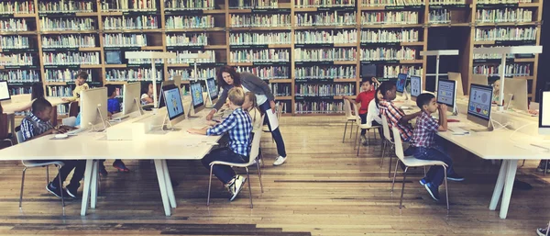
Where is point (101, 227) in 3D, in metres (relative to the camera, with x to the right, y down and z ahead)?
(-1.32, 0.83, 3.30)

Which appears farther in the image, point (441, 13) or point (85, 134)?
point (441, 13)

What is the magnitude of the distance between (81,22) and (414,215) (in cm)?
788

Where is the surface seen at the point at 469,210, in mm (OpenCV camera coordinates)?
(1589, 755, 3555)

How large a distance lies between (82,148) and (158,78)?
5.97m

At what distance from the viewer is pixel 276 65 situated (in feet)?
29.4

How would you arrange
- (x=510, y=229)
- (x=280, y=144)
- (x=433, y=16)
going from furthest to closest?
(x=433, y=16), (x=280, y=144), (x=510, y=229)

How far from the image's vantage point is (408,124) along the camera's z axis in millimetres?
4641

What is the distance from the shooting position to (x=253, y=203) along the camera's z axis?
150 inches

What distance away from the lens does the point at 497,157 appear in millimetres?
2980

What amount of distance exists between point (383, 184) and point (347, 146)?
182cm

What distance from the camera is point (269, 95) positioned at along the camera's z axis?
4980 mm

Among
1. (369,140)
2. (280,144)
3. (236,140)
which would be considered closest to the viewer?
(236,140)

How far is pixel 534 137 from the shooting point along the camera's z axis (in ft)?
12.1

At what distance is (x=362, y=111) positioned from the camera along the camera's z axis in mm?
6039

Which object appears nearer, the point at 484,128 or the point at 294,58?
the point at 484,128

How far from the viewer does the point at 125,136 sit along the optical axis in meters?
3.71

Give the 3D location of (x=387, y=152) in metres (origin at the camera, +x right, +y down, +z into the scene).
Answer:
(1.47, 0.46, 5.72)

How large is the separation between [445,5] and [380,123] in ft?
14.0

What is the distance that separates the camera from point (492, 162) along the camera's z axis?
5.08 metres

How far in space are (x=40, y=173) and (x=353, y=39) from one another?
6072 millimetres

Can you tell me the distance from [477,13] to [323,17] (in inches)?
117

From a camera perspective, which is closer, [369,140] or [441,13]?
[369,140]
